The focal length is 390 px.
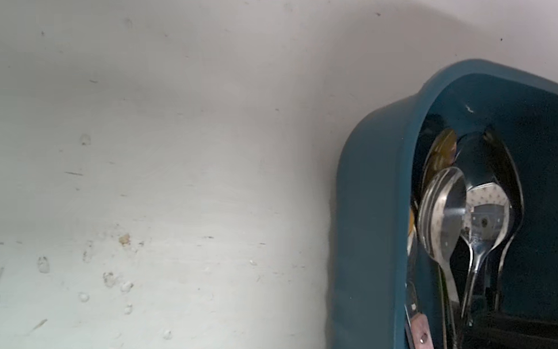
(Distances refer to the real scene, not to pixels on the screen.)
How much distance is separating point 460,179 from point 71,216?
0.597 ft

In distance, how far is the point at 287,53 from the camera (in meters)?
0.194

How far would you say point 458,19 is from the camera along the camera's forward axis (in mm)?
249

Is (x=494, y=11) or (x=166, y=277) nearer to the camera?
(x=166, y=277)

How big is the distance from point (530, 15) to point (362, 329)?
268mm

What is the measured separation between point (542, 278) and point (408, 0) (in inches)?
7.28

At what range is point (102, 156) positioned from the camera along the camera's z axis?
15.9 cm

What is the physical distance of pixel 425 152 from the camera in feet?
0.705

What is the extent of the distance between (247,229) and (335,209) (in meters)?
0.050

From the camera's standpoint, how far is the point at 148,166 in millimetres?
166

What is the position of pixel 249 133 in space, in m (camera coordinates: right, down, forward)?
(-0.013, -0.017, 0.184)

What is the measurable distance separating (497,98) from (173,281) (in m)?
0.179

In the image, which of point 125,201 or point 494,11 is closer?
point 125,201

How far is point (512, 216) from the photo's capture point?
225 millimetres

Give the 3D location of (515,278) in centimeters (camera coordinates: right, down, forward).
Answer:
(16.2, 6.7, 24.4)

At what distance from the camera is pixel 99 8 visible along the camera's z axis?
0.161 m

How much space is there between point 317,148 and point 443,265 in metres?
0.094

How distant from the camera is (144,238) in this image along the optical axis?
0.164 metres

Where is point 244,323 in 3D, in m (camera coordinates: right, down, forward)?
(-0.016, 0.066, 0.181)

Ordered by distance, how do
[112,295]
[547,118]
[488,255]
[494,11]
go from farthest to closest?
[494,11] > [488,255] > [547,118] > [112,295]

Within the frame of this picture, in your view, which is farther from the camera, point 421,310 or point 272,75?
point 421,310

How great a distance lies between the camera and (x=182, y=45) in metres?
0.173

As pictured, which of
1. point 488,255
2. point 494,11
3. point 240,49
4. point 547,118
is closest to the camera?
point 240,49
